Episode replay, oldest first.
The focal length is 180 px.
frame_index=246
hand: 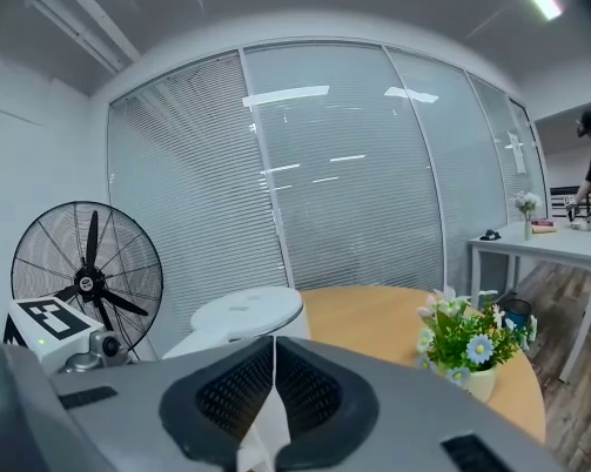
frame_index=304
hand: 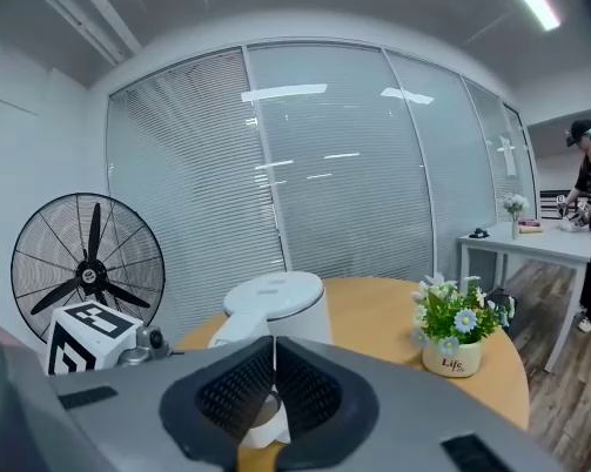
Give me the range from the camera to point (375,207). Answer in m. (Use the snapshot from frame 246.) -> 0.972 m
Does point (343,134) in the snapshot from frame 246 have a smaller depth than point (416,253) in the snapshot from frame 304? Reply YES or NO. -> YES
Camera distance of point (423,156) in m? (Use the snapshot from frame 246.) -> 0.992 m
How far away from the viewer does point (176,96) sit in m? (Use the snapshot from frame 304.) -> 0.790 m
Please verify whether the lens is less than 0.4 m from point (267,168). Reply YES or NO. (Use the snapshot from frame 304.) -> NO
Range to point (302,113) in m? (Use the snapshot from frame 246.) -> 0.895 m
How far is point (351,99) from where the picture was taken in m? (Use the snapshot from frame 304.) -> 0.961 m
